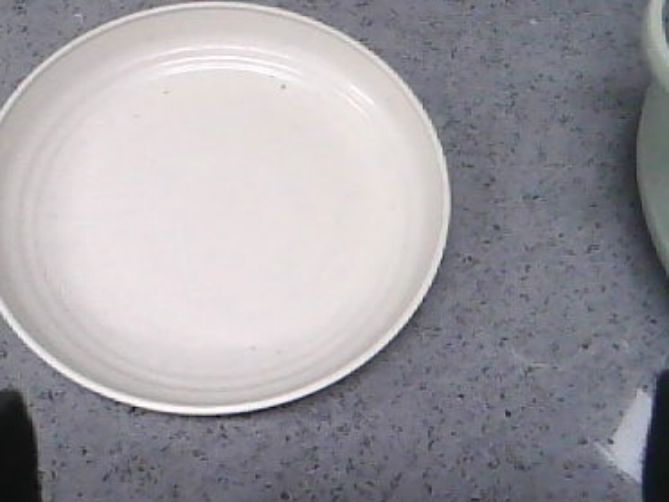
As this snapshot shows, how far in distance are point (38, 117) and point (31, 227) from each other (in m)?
0.050

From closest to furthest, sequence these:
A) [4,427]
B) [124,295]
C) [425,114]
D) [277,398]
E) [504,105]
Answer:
1. [4,427]
2. [277,398]
3. [124,295]
4. [425,114]
5. [504,105]

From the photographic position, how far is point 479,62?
0.450m

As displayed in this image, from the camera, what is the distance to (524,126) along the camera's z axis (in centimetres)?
43.4

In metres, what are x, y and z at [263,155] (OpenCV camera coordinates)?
(-0.032, -0.043, 0.404)

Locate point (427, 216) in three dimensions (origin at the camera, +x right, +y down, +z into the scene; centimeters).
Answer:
(4.0, -1.4, 38.1)

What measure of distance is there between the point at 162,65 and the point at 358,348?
16.6 centimetres

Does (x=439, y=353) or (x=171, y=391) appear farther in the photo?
(x=439, y=353)

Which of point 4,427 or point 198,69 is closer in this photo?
point 4,427

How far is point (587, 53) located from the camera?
458mm

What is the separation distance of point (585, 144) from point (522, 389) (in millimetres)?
131

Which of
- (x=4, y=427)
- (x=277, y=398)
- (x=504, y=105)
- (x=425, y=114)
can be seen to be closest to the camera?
(x=4, y=427)

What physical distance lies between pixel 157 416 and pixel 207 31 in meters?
0.180

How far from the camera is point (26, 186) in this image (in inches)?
14.90

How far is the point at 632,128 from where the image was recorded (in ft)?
1.435

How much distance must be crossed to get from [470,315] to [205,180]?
130 mm

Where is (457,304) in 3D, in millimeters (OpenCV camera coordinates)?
(53, 23, 387)

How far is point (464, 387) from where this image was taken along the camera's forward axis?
37.0 centimetres

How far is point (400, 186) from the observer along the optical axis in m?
0.394

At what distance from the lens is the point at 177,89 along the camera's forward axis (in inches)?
16.31

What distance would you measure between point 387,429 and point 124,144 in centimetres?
17.0

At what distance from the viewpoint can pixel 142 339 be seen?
14.20 inches

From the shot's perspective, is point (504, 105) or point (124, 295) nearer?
point (124, 295)
